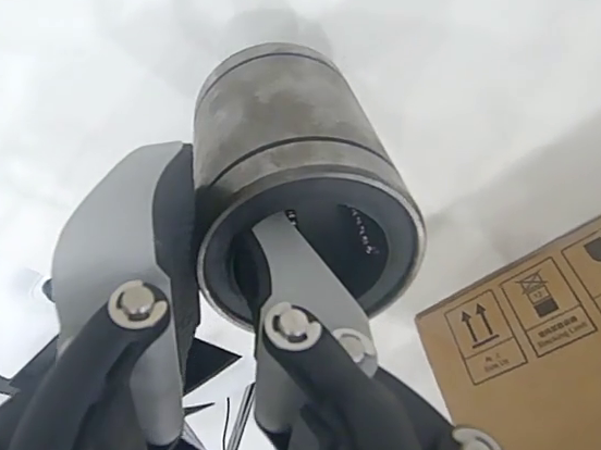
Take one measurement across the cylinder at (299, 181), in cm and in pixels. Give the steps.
Real span ≈ 4.8 cm
Endpoints: (195, 192), (398, 172)
Span in pixels = √((398 − 195)² + (192 − 172)²) = 204 px
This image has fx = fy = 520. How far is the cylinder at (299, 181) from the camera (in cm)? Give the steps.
Depth = focal length × real span ÷ span in pixels = 520 × 4.8 ÷ 204 = 12.2 cm
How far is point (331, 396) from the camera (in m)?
0.079
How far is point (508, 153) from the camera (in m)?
0.239
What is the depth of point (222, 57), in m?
0.187
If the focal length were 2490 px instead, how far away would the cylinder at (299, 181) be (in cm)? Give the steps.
Depth = focal length × real span ÷ span in pixels = 2490 × 4.8 ÷ 204 = 58.6 cm
